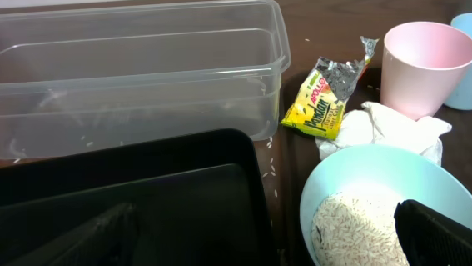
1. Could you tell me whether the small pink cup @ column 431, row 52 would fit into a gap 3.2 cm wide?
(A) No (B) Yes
A
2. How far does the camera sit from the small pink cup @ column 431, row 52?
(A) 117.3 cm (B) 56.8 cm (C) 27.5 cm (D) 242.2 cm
C
